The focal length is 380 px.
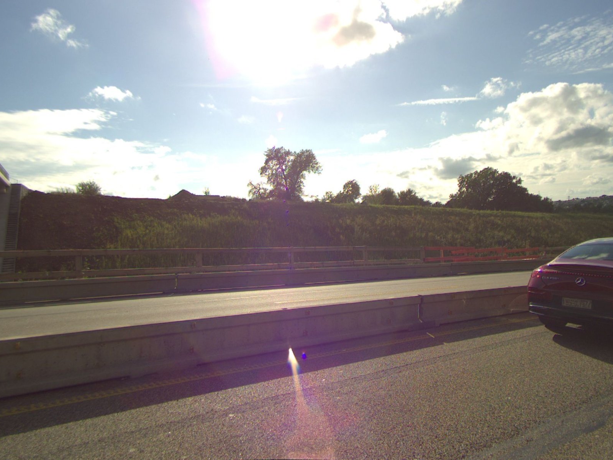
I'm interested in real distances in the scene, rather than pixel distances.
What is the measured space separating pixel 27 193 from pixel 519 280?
160 feet

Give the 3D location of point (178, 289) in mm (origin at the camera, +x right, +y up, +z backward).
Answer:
(-3759, -1669, -10892)

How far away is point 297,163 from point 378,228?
74.6 feet

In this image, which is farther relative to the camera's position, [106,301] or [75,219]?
[75,219]

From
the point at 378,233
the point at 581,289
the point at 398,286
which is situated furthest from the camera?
the point at 378,233

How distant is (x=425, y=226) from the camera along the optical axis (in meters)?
67.3

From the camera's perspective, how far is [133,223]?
41.9 meters

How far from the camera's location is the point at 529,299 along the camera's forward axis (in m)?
5.19

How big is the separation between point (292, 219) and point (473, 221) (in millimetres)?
41170

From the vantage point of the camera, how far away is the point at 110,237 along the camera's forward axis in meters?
38.3

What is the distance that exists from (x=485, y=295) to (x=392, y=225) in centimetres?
5735

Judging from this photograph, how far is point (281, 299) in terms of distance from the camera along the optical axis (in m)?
8.62

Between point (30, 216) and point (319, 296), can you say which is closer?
point (319, 296)

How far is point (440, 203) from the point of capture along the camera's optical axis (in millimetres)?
80019

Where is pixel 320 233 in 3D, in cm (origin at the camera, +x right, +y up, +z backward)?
(188, -50, -5274)

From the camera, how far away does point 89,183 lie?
6829cm

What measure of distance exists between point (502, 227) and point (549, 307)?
275ft

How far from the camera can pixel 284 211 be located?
55.4 m

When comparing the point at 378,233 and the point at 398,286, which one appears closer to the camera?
the point at 398,286

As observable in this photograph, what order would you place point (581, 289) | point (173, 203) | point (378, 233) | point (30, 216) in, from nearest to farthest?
point (581, 289), point (30, 216), point (173, 203), point (378, 233)

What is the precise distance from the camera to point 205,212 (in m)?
48.7

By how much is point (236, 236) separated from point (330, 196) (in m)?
33.8

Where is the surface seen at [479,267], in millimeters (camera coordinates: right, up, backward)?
(8148, -1692, -18284)
